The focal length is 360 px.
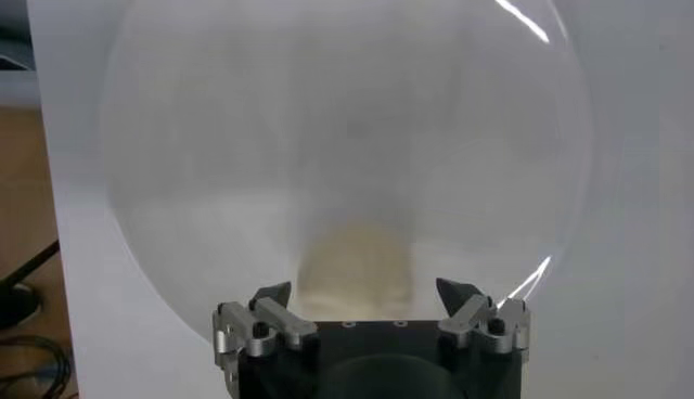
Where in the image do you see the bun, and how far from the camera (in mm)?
[356, 268], 260 mm

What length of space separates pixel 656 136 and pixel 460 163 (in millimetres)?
164

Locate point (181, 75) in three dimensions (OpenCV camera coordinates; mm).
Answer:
(-103, -80, 217)

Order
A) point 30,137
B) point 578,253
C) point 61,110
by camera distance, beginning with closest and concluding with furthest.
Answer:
point 61,110 → point 578,253 → point 30,137

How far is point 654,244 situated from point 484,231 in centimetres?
15.1

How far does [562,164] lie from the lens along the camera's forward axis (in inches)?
9.57

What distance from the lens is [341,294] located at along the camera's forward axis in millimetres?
261

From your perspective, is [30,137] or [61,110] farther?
[30,137]

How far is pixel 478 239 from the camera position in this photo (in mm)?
263

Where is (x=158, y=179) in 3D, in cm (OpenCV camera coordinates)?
(-12.1, -1.7, 22.4)

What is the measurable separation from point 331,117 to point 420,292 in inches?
5.59

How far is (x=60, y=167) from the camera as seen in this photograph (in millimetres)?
231

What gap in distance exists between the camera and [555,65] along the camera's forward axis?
0.230m

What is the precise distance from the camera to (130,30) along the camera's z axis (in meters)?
0.202

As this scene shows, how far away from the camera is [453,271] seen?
0.872 feet

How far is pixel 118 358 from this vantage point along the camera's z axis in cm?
25.0

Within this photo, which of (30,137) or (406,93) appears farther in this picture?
(30,137)

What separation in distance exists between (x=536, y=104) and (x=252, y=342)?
0.228m
